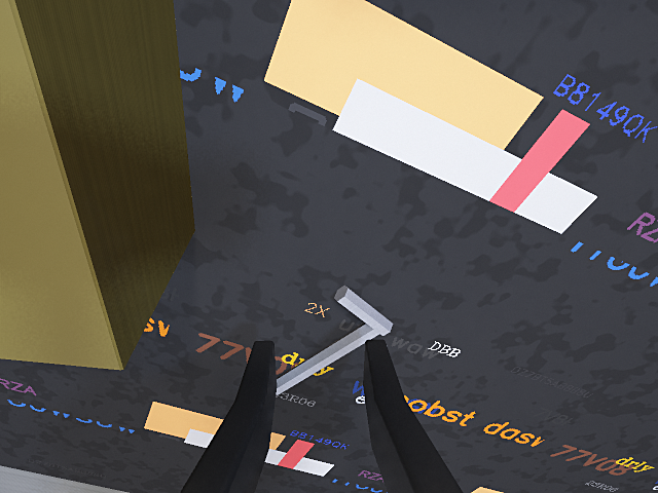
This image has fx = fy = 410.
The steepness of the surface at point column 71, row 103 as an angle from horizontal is 90 deg.
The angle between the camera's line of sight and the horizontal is 53 deg.
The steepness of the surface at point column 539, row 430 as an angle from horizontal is 0 deg.
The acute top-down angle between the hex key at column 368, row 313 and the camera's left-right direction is 45 deg.
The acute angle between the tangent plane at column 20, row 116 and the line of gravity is 90 deg.
